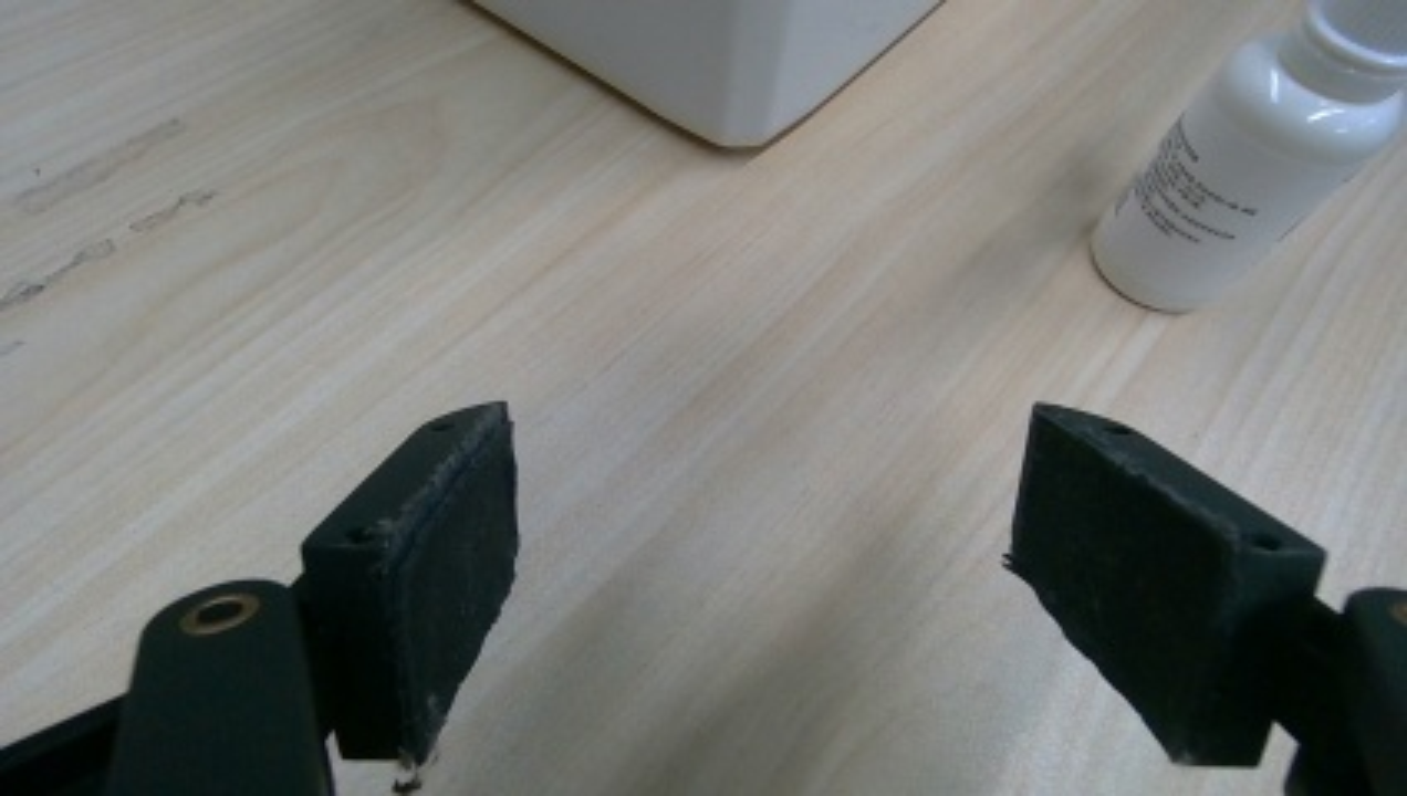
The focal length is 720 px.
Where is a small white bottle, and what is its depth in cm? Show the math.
Position in the image: (1246, 184)
Opposite edges: (1205, 85), (1317, 208)
Size in the image = √((1317 - 1205)² + (208 - 85)²) = 166 px
Physical size ≈ 3.1 cm
Depth = focal length · physical size / size in the image = 720 · 3.1 / 166 = 13.4 cm
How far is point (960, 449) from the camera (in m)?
0.148
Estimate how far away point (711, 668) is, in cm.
12.6
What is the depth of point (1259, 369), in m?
0.163
